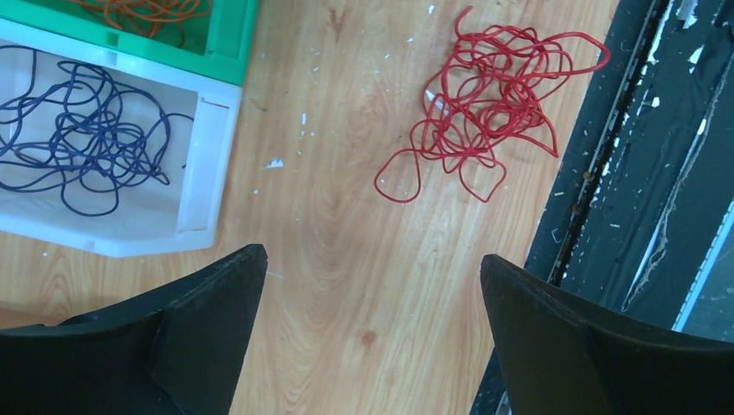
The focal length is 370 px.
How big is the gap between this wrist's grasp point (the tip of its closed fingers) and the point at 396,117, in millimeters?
173

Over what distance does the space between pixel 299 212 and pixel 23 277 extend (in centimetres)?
24.0

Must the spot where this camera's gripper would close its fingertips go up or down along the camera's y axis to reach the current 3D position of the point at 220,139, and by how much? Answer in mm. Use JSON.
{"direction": "up", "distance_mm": 68}

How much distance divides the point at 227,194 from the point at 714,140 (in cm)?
40.3

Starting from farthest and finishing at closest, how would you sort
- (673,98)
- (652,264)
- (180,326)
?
1. (652,264)
2. (673,98)
3. (180,326)

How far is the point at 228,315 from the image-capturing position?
11.4 cm

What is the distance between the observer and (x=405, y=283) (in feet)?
1.07

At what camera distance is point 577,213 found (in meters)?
0.33

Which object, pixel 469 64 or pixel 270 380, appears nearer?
pixel 469 64

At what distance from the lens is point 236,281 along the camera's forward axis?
0.12 m

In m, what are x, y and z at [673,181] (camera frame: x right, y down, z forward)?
(0.256, -0.025, 0.314)

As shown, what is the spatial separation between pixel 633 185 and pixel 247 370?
0.38 metres

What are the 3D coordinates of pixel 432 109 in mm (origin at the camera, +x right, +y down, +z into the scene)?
(46, -80, 292)

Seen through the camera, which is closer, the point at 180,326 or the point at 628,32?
the point at 180,326

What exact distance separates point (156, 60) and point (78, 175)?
127 millimetres

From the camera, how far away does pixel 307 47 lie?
280 mm

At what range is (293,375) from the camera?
34.2cm

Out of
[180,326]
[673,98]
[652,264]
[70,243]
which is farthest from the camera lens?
[652,264]

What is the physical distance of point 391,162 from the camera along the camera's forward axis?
0.30 metres

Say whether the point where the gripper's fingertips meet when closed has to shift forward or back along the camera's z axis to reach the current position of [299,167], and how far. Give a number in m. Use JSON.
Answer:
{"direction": "forward", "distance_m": 0.150}

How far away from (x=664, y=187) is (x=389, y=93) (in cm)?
24.7

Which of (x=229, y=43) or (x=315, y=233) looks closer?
(x=229, y=43)

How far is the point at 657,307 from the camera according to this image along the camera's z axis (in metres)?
0.34

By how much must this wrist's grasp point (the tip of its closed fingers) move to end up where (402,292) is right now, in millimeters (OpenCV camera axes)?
(26, 53, 179)

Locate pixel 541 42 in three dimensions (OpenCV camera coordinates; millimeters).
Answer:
(117, -117, 257)

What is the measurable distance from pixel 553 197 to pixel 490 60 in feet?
0.44

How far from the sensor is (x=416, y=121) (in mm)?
296
